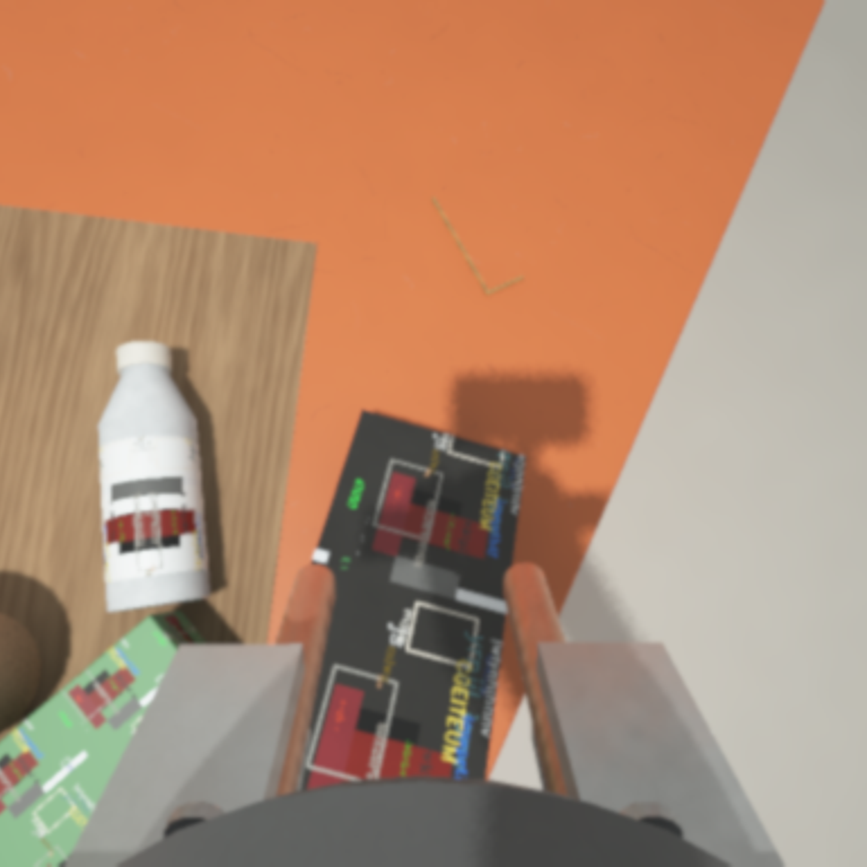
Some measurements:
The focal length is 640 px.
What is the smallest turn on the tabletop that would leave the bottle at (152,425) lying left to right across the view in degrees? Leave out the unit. 81
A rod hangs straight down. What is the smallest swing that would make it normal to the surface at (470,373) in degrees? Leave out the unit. 0
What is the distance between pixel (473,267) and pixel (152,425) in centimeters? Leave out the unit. 23.5
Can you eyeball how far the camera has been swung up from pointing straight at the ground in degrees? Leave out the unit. 16
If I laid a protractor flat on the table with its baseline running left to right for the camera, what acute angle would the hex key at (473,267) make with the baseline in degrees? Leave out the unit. 62
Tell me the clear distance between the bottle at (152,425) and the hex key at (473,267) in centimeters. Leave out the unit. 20.5
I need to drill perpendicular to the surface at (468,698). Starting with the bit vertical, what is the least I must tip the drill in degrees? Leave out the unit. 21
